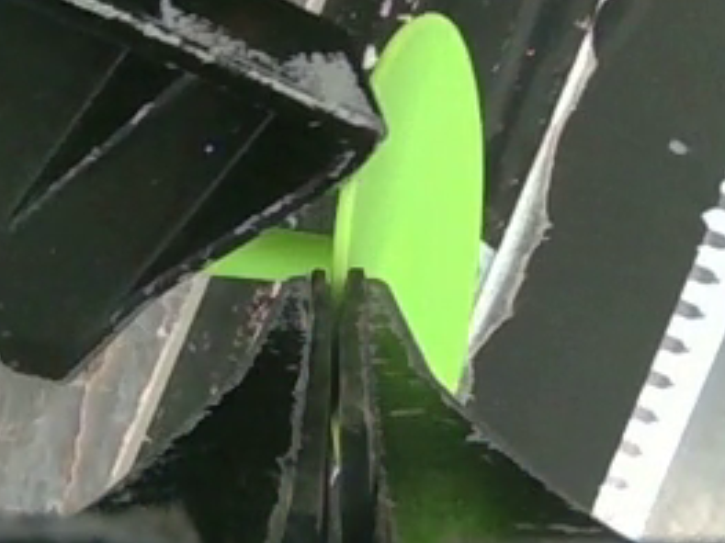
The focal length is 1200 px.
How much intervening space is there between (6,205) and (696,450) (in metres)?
0.25

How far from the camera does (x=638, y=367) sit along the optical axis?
1.150 feet

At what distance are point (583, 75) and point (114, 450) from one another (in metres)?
0.19

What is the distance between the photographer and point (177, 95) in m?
0.15

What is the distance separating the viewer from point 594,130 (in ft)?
1.14

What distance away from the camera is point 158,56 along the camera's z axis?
130 millimetres

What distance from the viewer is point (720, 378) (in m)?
0.35

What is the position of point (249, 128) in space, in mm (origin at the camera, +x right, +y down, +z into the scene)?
(-15, -19, 152)

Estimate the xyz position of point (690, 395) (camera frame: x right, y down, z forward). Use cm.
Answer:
(9.5, 3.5, 35.0)

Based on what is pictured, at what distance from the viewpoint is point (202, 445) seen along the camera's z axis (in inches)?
3.72

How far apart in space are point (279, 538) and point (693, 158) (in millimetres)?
288

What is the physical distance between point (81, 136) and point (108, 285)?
0.03 metres

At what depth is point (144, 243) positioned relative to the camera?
0.549 ft

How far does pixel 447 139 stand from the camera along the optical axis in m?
0.19

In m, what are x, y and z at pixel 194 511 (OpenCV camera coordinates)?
(-0.011, 0.016, 0.081)

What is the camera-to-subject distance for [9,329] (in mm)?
176
